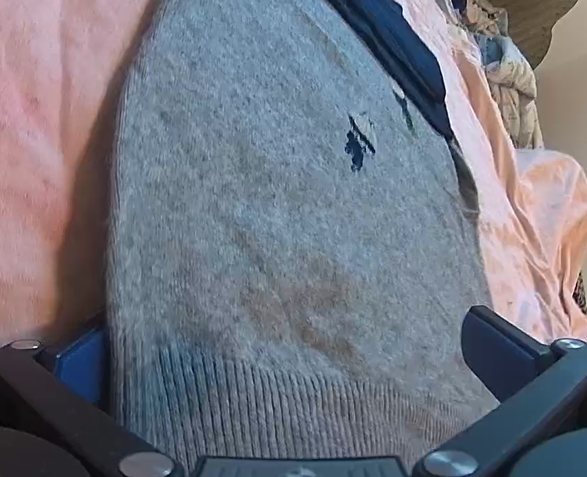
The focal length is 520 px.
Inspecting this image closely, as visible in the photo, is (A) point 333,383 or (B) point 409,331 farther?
(B) point 409,331

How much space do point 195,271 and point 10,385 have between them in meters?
0.095

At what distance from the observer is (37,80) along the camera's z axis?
5.48 inches

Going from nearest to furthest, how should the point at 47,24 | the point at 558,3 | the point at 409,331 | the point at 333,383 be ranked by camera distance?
1. the point at 47,24
2. the point at 333,383
3. the point at 409,331
4. the point at 558,3

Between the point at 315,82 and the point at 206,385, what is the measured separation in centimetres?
21.0

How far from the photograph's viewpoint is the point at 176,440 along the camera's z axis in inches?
5.45

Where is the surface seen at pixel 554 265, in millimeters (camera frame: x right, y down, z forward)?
(480, 59, 872)

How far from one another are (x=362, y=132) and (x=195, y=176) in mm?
186

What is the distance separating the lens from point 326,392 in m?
0.208

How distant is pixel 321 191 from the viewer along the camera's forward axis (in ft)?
0.877

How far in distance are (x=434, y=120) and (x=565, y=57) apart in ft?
7.298

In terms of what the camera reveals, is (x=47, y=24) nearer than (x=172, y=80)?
Yes

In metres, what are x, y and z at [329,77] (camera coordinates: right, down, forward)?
(0.024, -0.107, 0.334)

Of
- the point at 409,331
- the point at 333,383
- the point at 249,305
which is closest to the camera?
the point at 249,305

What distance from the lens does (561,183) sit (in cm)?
100.6

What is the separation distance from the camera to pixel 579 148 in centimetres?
217.8

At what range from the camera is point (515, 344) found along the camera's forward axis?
11.2 cm

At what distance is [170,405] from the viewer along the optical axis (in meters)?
0.142

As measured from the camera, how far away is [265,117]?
24.7 cm

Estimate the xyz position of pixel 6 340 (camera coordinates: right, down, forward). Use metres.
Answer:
(-0.070, 0.027, 0.112)

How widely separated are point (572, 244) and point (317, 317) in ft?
3.193

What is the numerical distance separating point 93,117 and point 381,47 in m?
0.371
